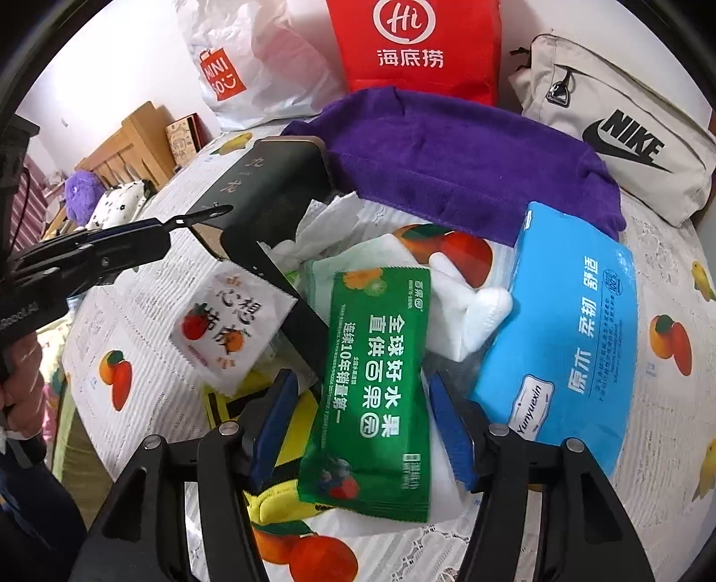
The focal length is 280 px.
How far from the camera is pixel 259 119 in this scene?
36.1 cm

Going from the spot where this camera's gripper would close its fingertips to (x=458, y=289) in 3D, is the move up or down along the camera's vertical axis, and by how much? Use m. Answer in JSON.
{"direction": "up", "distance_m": 0.044}

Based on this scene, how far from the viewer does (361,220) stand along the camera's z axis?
231 mm

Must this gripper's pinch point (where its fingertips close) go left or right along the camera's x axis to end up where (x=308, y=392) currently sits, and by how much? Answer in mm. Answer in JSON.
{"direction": "left", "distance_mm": 32}

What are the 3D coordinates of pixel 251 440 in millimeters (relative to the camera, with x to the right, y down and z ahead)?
(-32, 39, 68)

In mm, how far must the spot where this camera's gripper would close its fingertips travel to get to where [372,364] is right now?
17

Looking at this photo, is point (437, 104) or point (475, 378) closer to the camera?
point (475, 378)

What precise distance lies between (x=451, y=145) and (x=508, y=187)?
91mm

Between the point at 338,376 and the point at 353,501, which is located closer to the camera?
the point at 353,501

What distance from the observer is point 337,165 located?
0.227m

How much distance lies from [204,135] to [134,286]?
0.668 metres

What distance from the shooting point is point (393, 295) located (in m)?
0.133

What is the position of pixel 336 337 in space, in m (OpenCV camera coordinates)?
(-0.013, 0.016, 0.127)

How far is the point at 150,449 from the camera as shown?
55mm

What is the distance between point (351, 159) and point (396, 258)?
0.115 meters

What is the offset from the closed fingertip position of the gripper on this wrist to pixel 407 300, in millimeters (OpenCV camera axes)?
(20, -39, 1)

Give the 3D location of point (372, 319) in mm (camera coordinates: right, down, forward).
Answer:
(4, 7, 128)

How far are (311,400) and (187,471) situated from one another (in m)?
0.092

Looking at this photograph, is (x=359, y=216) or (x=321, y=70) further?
(x=321, y=70)

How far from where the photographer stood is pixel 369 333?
0.408ft

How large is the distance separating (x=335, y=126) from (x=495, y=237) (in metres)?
0.247

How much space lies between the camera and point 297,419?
144 millimetres

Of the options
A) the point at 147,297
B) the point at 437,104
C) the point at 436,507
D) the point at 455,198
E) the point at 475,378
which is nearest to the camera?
the point at 436,507

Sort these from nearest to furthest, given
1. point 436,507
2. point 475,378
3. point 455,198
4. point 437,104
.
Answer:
point 436,507 < point 475,378 < point 455,198 < point 437,104

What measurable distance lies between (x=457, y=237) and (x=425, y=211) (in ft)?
0.111

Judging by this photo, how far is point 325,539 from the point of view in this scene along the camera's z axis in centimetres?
11.8

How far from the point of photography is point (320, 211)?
0.200 m
